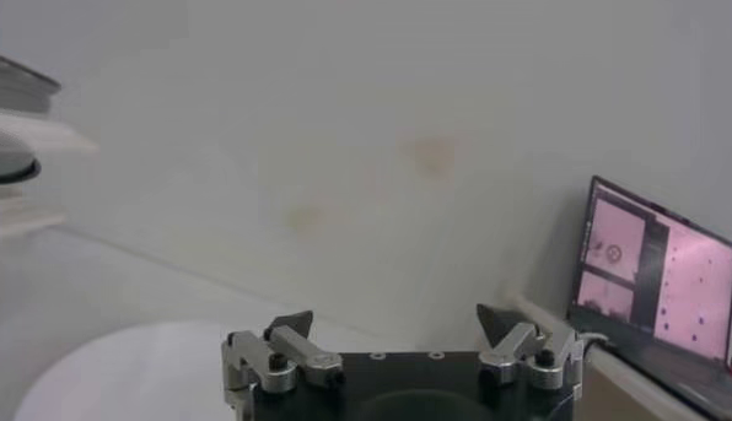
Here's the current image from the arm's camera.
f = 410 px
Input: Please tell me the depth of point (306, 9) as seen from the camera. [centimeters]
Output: 64.0
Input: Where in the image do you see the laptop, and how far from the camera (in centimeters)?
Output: (656, 280), 68.4 cm
